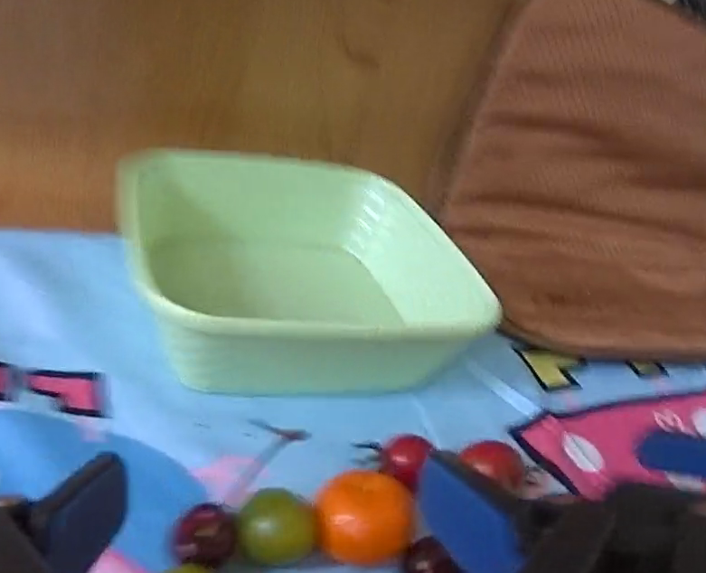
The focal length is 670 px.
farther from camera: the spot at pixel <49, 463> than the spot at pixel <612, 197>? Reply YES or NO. NO.
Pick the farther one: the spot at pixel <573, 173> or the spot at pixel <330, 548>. The spot at pixel <573, 173>.
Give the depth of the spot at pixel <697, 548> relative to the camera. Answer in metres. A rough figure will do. 0.08 m.
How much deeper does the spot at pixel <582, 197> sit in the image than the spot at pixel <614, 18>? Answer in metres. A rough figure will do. 0.09 m.
